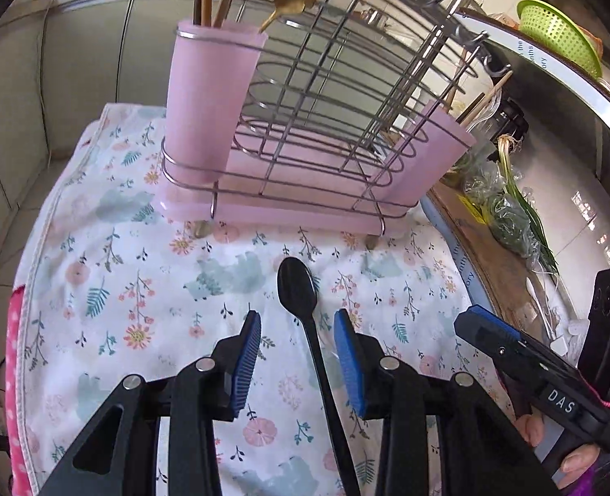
Q: Could you estimate how far the spot at pixel (490, 380) is from the camera?
A: Looks like 23.3 cm.
Q: For my depth test, please say which of the spot at pixel (306, 175) and the spot at pixel (274, 340) is the farther object.
A: The spot at pixel (306, 175) is the more distant one.
Q: Which has the larger depth value, the spot at pixel (300, 271) or the spot at pixel (171, 350)?
A: I'd go with the spot at pixel (300, 271).
Q: The spot at pixel (232, 423) and the spot at pixel (420, 302): which one is nearer to the camera?
A: The spot at pixel (232, 423).
Q: The spot at pixel (171, 350) and the spot at pixel (300, 271): distance?
A: approx 12.1 cm
Q: what is distance between the spot at pixel (420, 302) and the spot at pixel (274, 340)
A: Estimated: 17.9 cm.
